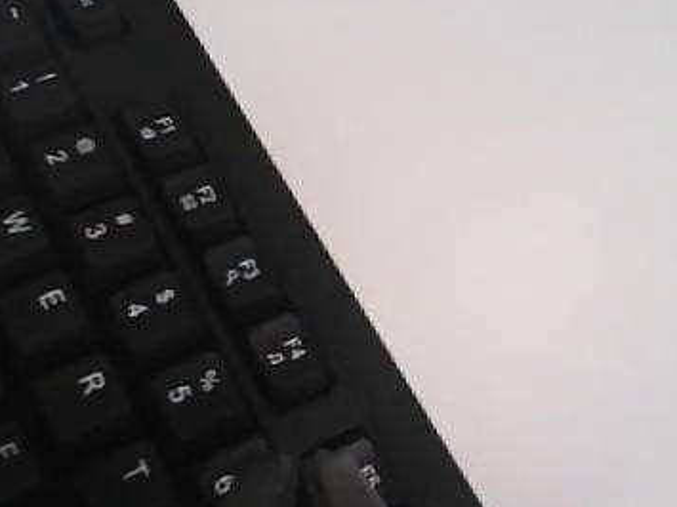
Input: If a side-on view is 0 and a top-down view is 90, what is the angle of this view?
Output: 61 degrees.
